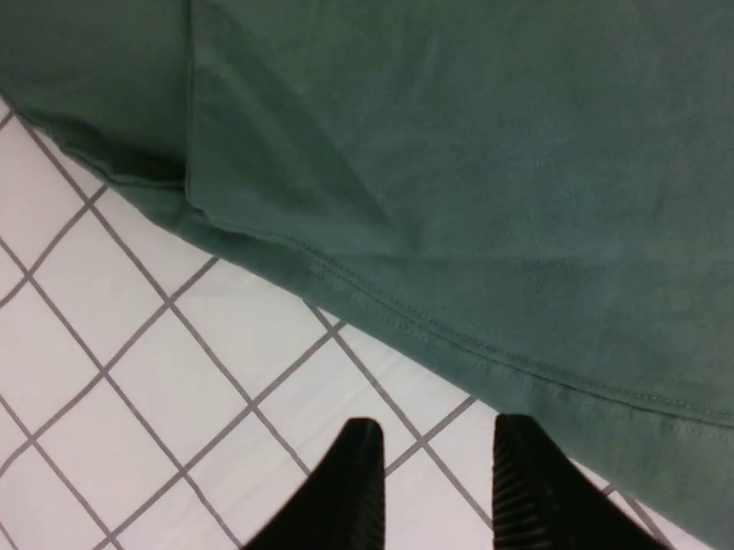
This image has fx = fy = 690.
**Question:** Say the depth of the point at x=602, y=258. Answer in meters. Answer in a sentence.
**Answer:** That's 0.220 m.

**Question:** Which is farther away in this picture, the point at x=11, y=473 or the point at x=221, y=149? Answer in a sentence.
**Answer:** The point at x=11, y=473 sits farther back.

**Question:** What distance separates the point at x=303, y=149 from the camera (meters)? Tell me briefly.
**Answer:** Somewhere near 0.250 m.

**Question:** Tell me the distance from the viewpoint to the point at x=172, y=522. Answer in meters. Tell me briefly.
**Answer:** Roughly 0.282 m.

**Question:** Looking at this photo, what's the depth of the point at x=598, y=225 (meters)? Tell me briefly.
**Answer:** Depth: 0.220 m.

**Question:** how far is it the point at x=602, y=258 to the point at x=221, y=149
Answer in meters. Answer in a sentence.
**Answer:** It's about 0.139 m.

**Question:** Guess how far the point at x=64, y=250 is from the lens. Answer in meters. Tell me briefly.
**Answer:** Roughly 0.289 m from the viewpoint.

